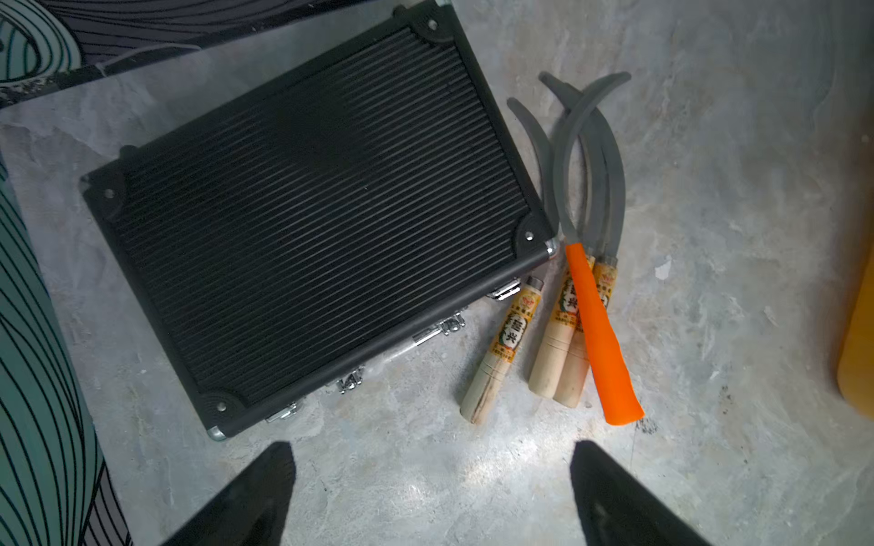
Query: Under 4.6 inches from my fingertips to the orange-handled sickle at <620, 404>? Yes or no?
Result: no
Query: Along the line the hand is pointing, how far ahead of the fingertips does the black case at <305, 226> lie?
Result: Around 153 millimeters forward.
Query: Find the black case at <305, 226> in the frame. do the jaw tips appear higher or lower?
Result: In the frame, the jaw tips appear lower than the black case at <305, 226>.
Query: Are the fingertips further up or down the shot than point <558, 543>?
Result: In the shot, the fingertips appear further up.
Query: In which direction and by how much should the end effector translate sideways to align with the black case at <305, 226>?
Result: 92 millimeters to the left, roughly.
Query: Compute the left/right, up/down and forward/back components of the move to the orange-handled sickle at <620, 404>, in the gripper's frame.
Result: The gripper should go 155 millimeters to the right, 111 millimeters down and 117 millimeters forward.
